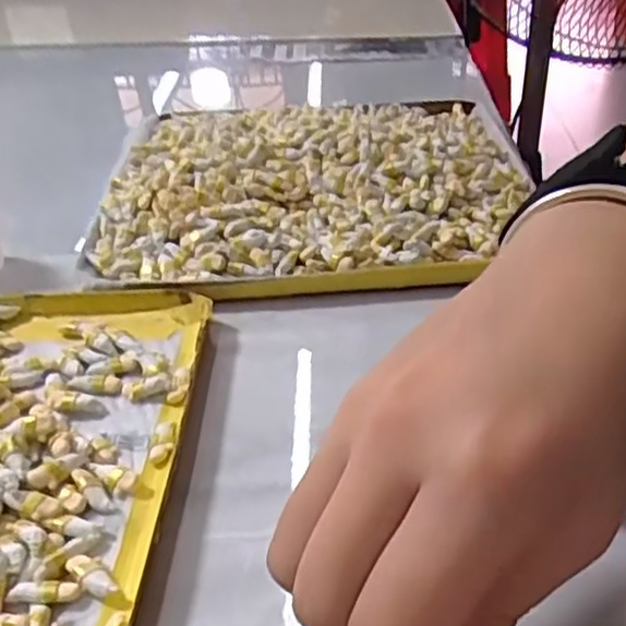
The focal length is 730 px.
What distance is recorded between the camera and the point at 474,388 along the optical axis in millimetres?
140

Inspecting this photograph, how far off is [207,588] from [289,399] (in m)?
0.09

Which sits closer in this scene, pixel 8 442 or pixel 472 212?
pixel 8 442

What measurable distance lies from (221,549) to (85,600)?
43mm

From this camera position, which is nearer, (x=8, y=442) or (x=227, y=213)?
(x=8, y=442)

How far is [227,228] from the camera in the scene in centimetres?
37.2

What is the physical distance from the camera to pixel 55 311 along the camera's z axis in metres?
0.35

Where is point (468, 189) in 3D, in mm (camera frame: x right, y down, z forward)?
(84, -65, 395)

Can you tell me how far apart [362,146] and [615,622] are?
291 mm

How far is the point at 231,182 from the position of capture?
41.8 centimetres

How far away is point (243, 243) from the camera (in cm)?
36.4

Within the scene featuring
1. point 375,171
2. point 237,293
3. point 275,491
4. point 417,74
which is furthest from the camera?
point 417,74

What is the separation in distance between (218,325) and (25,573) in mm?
147

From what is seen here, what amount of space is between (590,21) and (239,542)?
2.236ft

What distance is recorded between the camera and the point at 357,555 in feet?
0.46

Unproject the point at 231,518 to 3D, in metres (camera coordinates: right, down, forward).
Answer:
(-0.028, 0.070, 0.246)

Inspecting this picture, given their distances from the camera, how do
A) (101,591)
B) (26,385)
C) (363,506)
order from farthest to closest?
(26,385), (101,591), (363,506)

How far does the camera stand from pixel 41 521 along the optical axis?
0.796 ft

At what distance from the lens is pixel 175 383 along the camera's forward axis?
0.30m

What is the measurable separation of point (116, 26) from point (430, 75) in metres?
0.42

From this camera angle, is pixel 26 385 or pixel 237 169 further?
pixel 237 169

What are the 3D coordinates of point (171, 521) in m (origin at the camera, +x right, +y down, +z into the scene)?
(-0.048, 0.072, 0.247)

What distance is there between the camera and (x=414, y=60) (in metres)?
0.67
